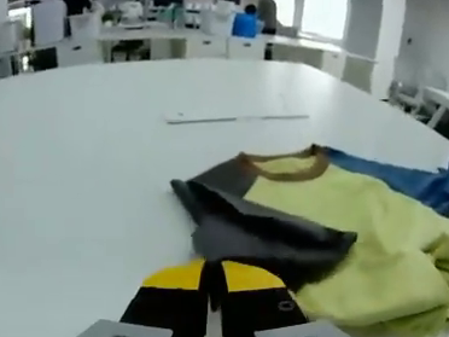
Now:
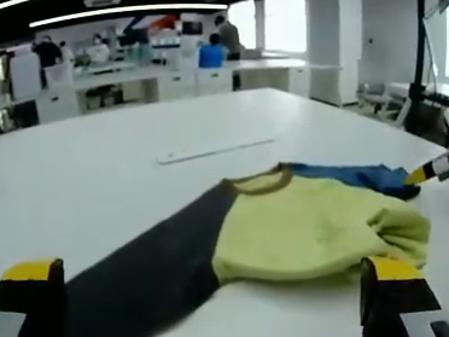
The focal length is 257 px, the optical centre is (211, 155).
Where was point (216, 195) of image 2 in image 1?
[231, 171]
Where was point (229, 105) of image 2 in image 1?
[256, 72]
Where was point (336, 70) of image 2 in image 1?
[370, 63]
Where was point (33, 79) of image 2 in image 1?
[56, 27]
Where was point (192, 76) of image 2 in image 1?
[223, 42]
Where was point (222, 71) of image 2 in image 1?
[255, 42]
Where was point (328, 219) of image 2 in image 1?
[373, 234]
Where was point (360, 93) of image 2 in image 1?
[392, 91]
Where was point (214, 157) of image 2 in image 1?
[233, 125]
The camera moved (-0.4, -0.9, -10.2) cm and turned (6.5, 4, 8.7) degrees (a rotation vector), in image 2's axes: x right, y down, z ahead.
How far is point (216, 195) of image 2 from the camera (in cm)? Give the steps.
In image 1: (231, 171)
Lens distortion: small
Corrected for the turn = (231, 171) rotated by (-6.5, -4, -8.7) degrees = (218, 199)
Parallax in y = 199 - 195 = 4 px, too small to triangulate
Estimated depth: about 40.4 cm
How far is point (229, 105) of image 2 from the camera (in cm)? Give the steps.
In image 1: (256, 72)
Lens distortion: small
Corrected for the turn = (256, 72) rotated by (-6.5, -4, -8.7) degrees = (226, 99)
Parallax in y = 99 - 105 = -6 px, too small to triangulate
Estimated depth: about 96.0 cm
